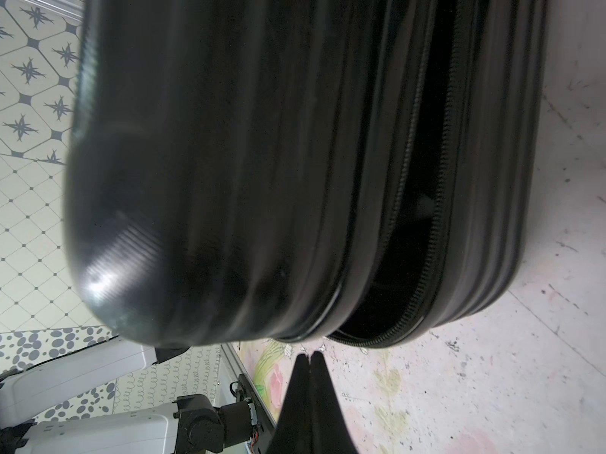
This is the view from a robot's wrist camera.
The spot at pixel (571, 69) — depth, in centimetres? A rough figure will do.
16 centimetres

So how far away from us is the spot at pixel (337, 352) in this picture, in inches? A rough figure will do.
13 inches

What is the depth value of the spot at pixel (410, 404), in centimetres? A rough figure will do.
23 centimetres

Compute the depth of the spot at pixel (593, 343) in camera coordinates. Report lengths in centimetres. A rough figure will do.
14 centimetres

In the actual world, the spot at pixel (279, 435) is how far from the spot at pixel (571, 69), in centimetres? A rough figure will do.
24 centimetres

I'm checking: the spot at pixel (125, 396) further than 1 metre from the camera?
no

